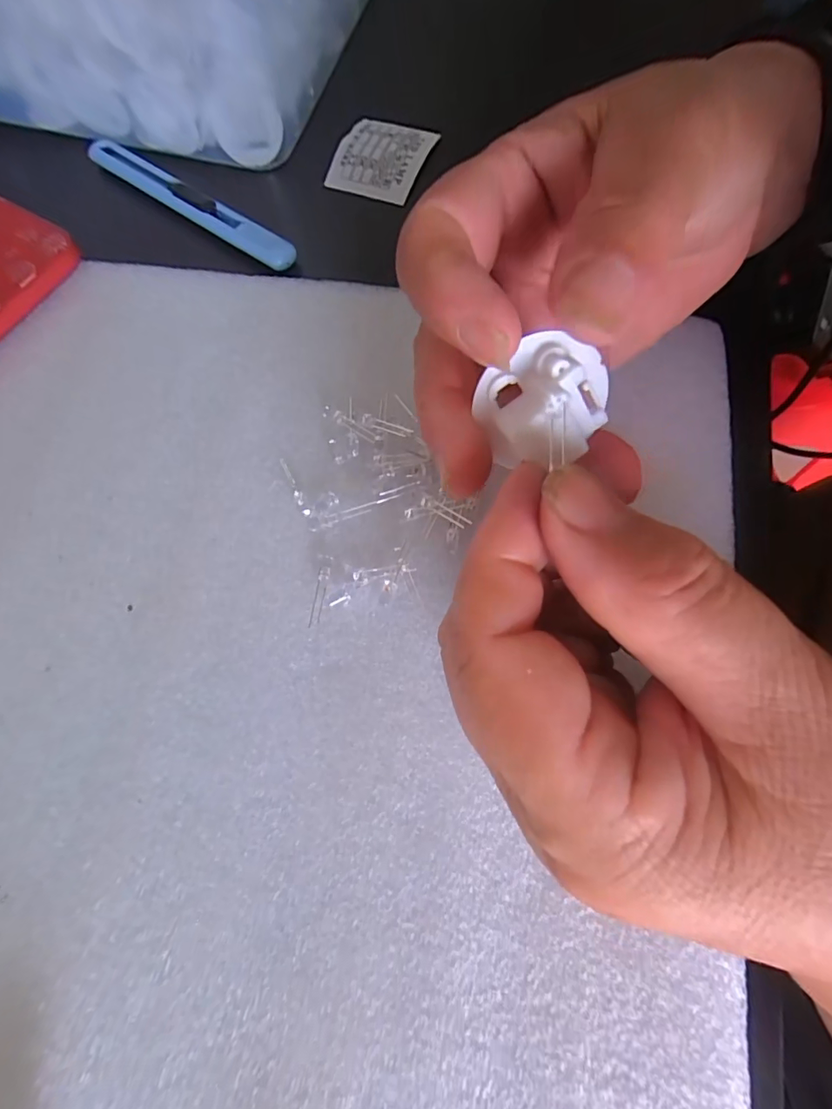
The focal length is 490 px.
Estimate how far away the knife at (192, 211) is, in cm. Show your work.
Edge pixels: (90, 145), (294, 264)
True size parallel to the image plane ≈ 11.3 cm
Size in pixels = √((294 - 90)² + (264 - 145)²) = 236 px
Depth = focal length × true size / size in pixels = 490 × 11.3 / 236 = 23.5 cm
